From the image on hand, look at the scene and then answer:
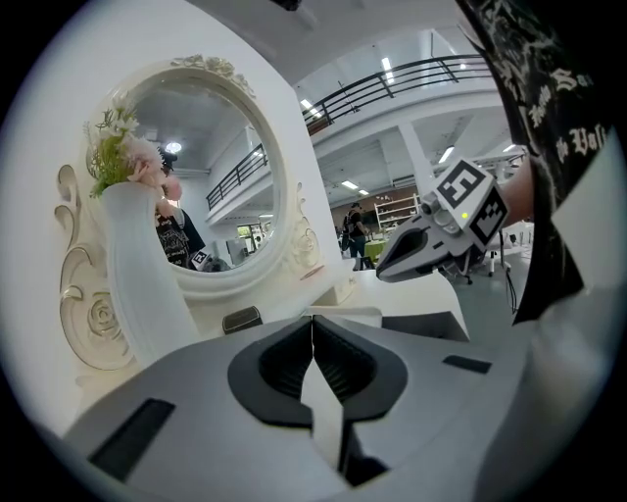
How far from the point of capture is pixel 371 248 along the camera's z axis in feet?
9.943

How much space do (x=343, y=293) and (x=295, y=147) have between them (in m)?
0.613

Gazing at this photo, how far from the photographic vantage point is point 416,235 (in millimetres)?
192

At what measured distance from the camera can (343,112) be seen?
2237 mm

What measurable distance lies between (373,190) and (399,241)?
4999mm

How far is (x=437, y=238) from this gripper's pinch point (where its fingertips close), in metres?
0.174

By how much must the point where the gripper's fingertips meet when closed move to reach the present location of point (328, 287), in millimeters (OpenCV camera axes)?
(30, 42, 240)

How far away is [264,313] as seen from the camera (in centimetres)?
27.2

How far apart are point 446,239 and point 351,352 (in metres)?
0.182

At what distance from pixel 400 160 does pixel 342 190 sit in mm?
1877

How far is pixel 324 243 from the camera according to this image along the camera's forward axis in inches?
25.17

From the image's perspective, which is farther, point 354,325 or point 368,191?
point 368,191

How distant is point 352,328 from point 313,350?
42mm

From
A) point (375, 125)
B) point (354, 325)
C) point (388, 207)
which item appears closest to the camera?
point (354, 325)

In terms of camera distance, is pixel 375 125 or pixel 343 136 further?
pixel 343 136

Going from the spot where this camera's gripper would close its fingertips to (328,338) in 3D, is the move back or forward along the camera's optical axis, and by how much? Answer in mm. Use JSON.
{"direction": "back", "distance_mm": 31}

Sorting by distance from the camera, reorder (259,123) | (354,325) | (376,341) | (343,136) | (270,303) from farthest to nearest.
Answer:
(343,136), (259,123), (270,303), (354,325), (376,341)

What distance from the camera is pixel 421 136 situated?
2.131 m

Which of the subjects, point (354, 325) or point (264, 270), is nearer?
point (354, 325)

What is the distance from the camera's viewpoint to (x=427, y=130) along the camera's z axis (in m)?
1.902

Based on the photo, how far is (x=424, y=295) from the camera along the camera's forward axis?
0.328 m

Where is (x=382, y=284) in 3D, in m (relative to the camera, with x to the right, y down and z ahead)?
(0.238, 0.125, 0.470)

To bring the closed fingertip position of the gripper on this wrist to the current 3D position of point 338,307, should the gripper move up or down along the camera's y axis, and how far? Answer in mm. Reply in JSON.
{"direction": "down", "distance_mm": 52}

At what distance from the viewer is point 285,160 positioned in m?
0.456

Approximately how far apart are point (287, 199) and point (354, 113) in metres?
2.697

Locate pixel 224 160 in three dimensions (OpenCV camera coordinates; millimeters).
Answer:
(-2257, -2263, 3129)

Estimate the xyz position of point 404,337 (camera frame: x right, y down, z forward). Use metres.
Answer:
(0.046, 0.045, 0.061)
